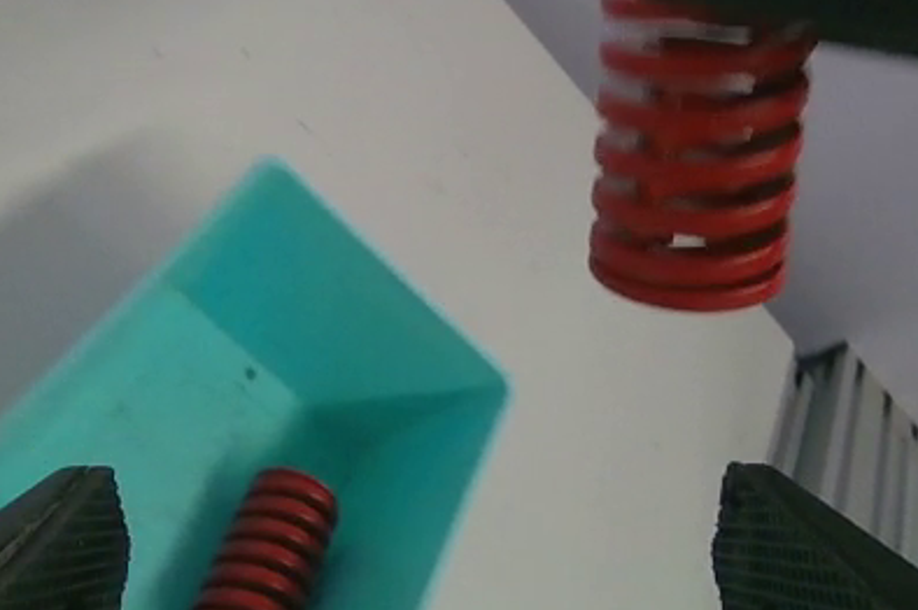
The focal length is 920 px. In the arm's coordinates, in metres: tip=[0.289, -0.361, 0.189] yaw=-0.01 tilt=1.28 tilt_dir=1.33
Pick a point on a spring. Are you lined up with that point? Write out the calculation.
Spring: pixel (700, 103)
Where the gripper would land if lowered vertically: below the picture
Error right in the picture: about 0.016 m
Error up in the picture: about 0.042 m
Picture right, in the arm's axes = (cos(yaw), sin(yaw)) = (cos(-0.01), sin(-0.01)) = (1.000, -0.010)
Picture up, in the arm's axes = (-sin(yaw), cos(yaw)) = (0.010, 1.000)
Move = error right * picture right + error up * picture up = 0.016 * (1.000, -0.010) + 0.042 * (0.010, 1.000) = (0.016, 0.042) m
New position = tip + move = (0.289, -0.361) + (0.016, 0.042) = (0.305, -0.319) m
Distance to move = sqrt(0.016^2 + 0.042^2) = 0.045 m
Lined up (within 0.02 m)? 0.045 >= 0.02, so no
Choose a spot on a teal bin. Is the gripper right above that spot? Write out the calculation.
Teal bin: pixel (271, 348)
Where the gripper would land if lowered vertically: below the picture
Error right in the picture: about 0.066 m
Error up in the picture: about 0.138 m
Picture right, in the arm's axes = (cos(yaw), sin(yaw)) = (cos(-0.01), sin(-0.01)) = (1.000, -0.010)
Picture up, in the arm's axes = (-sin(yaw), cos(yaw)) = (0.010, 1.000)
Move = error right * picture right + error up * picture up = 0.066 * (1.000, -0.010) + 0.138 * (0.010, 1.000) = (0.067, 0.137) m
New position = tip + move = (0.289, -0.361) + (0.067, 0.137) = (0.356, -0.224) m
Distance to move = sqrt(0.067^2 + 0.137^2) = 0.153 m
Lined up (within 0.02 m)? 0.153 >= 0.02, so no
